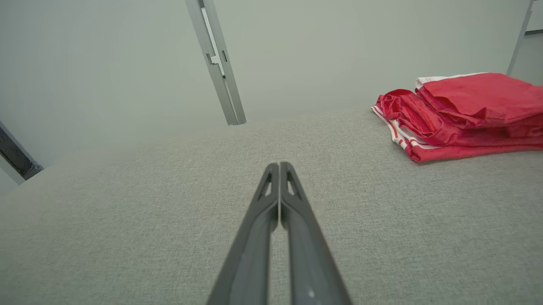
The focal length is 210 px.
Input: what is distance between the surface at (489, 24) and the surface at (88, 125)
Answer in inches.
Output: 58.5 in
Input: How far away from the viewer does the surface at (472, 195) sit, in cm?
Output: 21.2 cm
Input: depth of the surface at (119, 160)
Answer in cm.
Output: 42.8 cm
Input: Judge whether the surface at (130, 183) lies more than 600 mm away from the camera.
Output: No
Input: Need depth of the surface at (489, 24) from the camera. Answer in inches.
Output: 24.1 in
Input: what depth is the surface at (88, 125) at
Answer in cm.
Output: 84.0 cm
